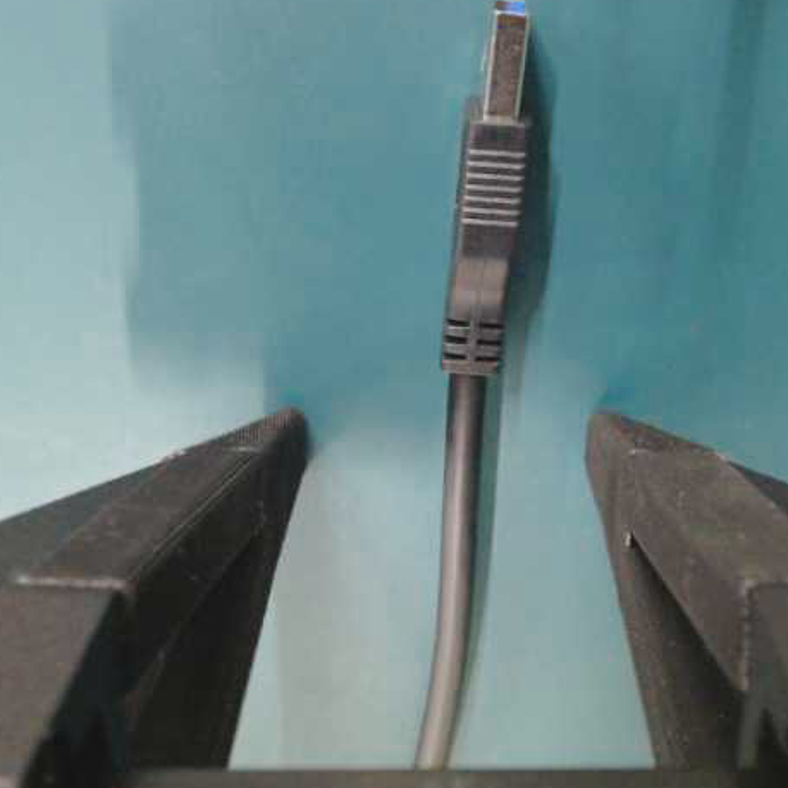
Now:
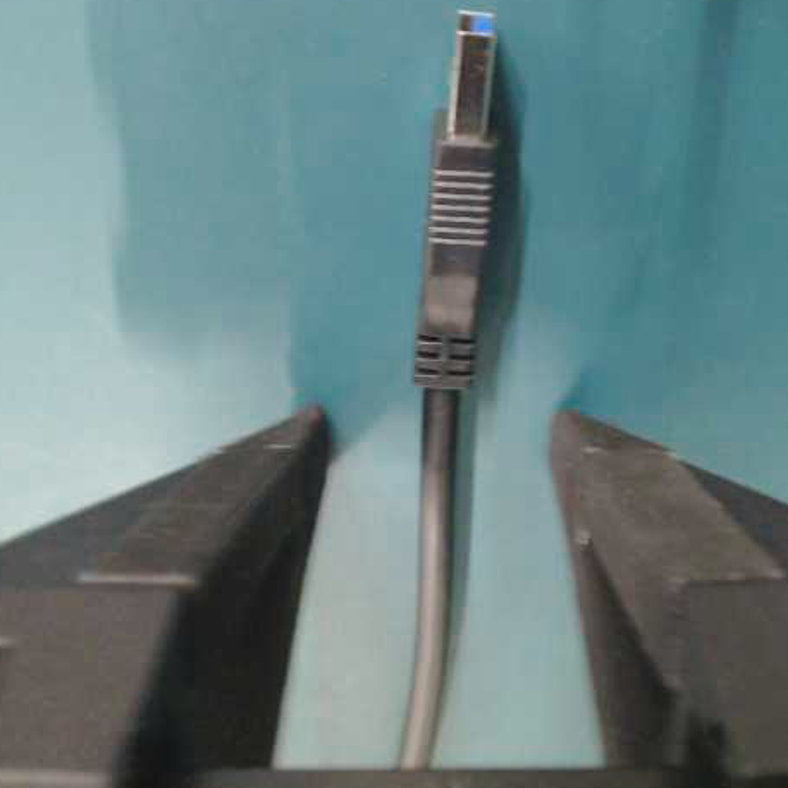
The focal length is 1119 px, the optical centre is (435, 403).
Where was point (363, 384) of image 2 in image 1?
[391, 377]
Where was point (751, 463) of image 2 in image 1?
[776, 463]
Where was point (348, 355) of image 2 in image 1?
[376, 347]
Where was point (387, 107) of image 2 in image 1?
[420, 100]
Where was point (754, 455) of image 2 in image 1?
[780, 455]
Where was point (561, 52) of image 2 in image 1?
[593, 47]
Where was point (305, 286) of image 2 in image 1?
[335, 277]
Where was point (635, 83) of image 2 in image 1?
[665, 78]
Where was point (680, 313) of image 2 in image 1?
[707, 310]
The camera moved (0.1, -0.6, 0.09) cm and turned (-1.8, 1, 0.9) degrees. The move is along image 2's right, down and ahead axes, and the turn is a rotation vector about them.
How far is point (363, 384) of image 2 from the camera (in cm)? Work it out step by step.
Match in image 1: (391, 377)
Lens distortion: small
With the camera's turn undone = (391, 377) rotated by (1.8, -1, -0.9) degrees = (371, 343)
Parallax in y = 343 - 384 = -41 px
Pixels from centre = 343 - 403 = -60 px
Depth = (focal length · move down - pixels from centre · move ahead) / parallax = (1119 · (-0.6) - (-60) · 0.09) / (-41) = (-671.4 - (-5.4)) / (-41) = -666 / (-41) = 16.2 cm
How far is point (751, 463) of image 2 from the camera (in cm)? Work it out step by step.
Match in image 1: (776, 463)
Lens distortion: small
With the camera's turn undone = (776, 463) rotated by (1.8, -1, -0.9) degrees = (755, 422)
Parallax in y = 422 - 463 = -41 px
Pixels from centre = 422 - 403 = 19 px
Depth = (focal length · move down - pixels from centre · move ahead) / parallax = (1119 · (-0.6) - 19 · 0.09) / (-41) = (-671.4 - 1.71) / (-41) = -673.11 / (-41) = 16.4 cm
